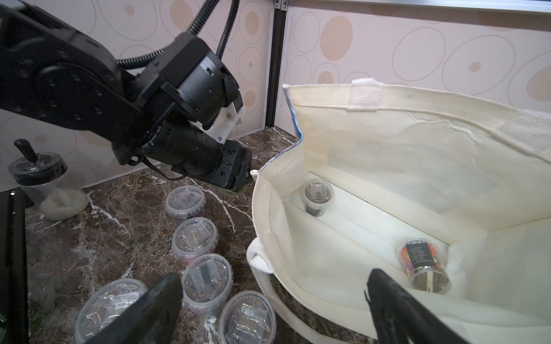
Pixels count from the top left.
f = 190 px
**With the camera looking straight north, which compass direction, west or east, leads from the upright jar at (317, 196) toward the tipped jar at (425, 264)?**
east

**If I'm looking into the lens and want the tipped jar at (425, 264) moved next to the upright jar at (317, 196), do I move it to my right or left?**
right

